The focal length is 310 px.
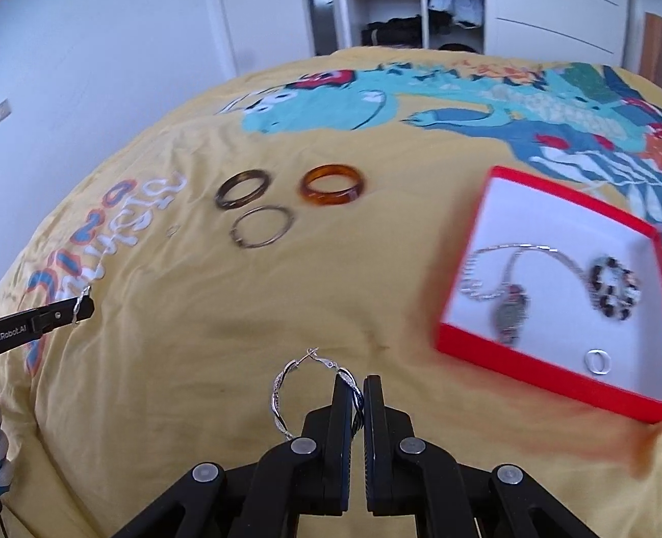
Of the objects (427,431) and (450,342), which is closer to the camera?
(427,431)

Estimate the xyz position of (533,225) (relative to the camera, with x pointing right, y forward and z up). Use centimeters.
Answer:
(20.2, 26.9, 5.0)

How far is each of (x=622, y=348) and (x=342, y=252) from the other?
263 millimetres

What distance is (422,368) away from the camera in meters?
0.193

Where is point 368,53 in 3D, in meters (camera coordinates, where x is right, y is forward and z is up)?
(0.115, 0.928, 0.778)

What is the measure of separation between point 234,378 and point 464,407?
159 millimetres

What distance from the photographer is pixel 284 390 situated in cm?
19.9

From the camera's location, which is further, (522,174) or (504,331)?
(522,174)

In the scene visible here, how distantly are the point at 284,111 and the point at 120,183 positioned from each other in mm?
365

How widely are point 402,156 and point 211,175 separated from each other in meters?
0.279

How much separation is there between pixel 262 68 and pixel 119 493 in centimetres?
238.7

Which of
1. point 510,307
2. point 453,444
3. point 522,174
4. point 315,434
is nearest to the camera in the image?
point 315,434

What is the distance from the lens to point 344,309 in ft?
0.780

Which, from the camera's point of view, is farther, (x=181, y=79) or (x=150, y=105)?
(x=181, y=79)

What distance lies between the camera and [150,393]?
0.682 feet

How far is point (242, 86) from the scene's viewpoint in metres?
0.908

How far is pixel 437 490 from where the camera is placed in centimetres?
5.4

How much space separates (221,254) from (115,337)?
0.462 feet

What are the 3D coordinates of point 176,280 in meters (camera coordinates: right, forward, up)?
(-0.158, 0.294, -0.008)

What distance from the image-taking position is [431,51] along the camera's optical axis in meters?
0.923

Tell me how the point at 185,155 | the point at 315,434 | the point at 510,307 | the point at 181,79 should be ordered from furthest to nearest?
the point at 181,79 → the point at 185,155 → the point at 510,307 → the point at 315,434

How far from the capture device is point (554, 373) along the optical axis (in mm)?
148

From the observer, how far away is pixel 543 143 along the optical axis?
0.383m
